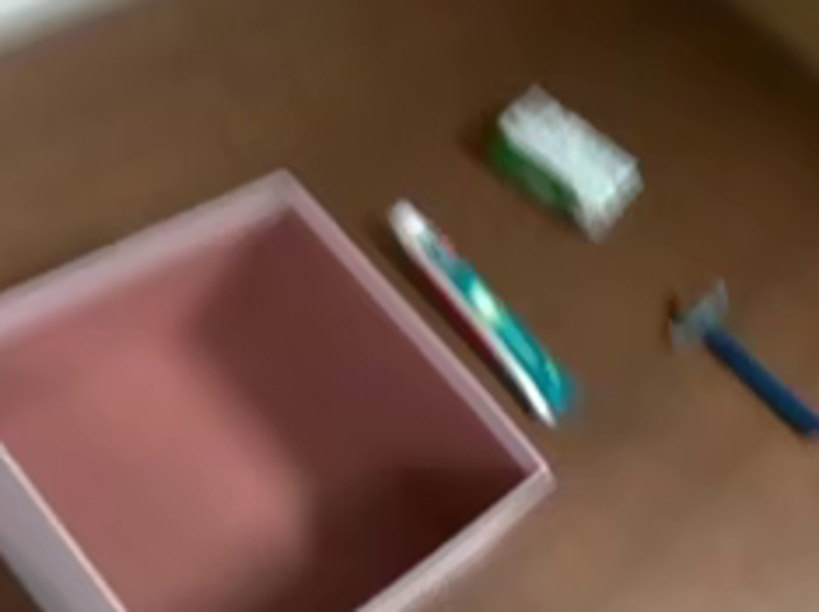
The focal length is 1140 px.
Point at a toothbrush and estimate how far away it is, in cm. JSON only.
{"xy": [512, 351], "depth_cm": 64.2}
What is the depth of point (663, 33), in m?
0.871
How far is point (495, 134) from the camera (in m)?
0.747
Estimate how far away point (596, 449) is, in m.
0.642
